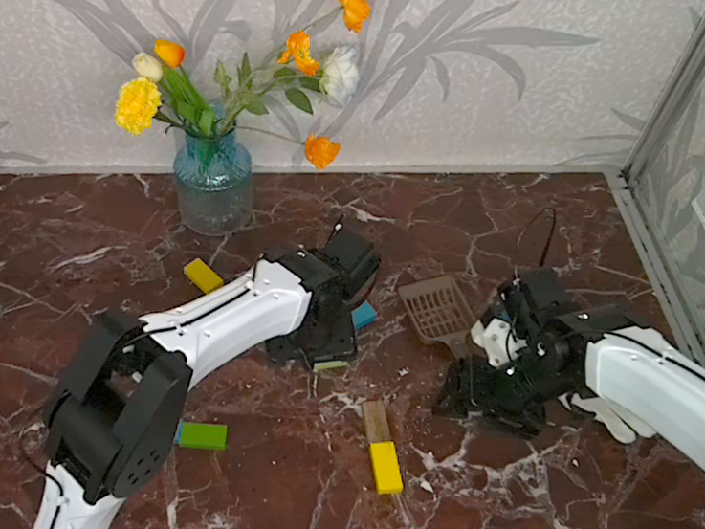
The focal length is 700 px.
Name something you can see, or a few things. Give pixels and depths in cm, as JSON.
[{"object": "brown slotted wooden tray", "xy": [441, 313], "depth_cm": 105.2}, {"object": "artificial flower bouquet", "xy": [154, 95], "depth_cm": 92.4}, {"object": "blue glass vase", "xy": [213, 176], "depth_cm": 105.9}]
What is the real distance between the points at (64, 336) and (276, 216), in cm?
38.8
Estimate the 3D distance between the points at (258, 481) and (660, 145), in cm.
87.4
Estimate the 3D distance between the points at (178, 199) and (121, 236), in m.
0.114
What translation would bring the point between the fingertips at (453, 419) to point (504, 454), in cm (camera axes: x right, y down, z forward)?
7.5, 5.5, 3.6
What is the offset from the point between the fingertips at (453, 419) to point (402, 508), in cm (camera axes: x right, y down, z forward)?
-6.5, 10.9, -0.5
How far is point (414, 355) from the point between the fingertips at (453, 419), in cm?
14.7
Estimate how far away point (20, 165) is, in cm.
127.4
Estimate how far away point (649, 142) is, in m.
1.197
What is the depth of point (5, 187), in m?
1.226
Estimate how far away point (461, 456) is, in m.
0.912
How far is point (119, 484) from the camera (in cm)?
54.0
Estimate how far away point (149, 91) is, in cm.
92.3
